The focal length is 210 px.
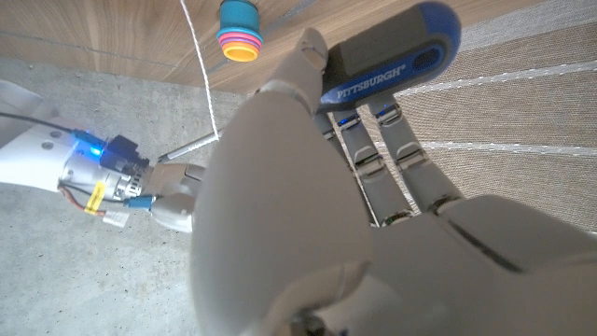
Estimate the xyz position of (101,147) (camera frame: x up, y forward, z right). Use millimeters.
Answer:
(31, 234, -224)

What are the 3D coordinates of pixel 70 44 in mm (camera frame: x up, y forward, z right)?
(278, 468, -518)

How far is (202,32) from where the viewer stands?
40.4 cm

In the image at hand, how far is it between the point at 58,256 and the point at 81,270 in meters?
0.073

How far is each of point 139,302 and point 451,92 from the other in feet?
3.705

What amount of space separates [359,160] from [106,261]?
0.960 m

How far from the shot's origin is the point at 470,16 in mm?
339

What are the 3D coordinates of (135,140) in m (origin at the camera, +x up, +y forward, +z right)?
(0.125, 0.749, -0.593)

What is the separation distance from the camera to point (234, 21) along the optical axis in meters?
0.303

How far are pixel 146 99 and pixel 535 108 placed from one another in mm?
1043

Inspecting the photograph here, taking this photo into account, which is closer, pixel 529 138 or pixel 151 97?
pixel 529 138

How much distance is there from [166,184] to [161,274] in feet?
2.463

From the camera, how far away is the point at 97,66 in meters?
0.615

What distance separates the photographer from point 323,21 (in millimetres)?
358

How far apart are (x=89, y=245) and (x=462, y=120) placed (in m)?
1.086

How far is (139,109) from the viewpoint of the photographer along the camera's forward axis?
2.470ft

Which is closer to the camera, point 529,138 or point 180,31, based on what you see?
point 529,138

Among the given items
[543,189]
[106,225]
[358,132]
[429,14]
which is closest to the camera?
[429,14]

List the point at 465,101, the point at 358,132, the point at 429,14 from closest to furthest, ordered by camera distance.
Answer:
the point at 429,14 < the point at 358,132 < the point at 465,101

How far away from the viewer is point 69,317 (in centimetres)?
66.4

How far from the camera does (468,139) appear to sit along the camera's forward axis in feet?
1.247

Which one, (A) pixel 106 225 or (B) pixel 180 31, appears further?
(A) pixel 106 225

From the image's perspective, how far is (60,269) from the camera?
0.649 metres
